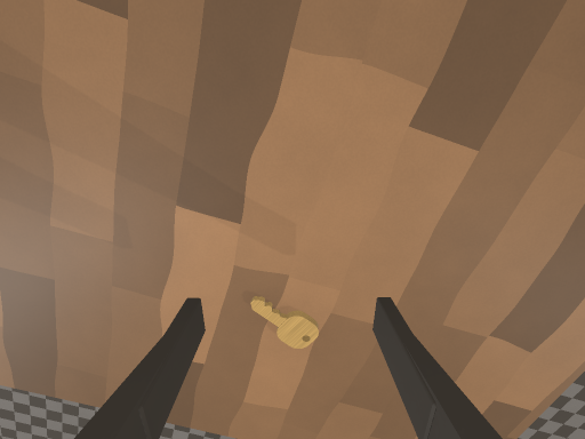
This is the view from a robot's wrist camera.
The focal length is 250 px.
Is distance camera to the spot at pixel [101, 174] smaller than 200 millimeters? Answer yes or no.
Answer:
Yes.
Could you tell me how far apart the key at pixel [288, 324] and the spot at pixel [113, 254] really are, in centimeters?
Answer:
8.7 centimeters.
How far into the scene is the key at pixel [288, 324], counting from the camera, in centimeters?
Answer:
11.9 centimeters.
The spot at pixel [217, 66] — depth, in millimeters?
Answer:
86 millimeters.
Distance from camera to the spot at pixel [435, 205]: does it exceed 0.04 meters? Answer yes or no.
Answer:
Yes.
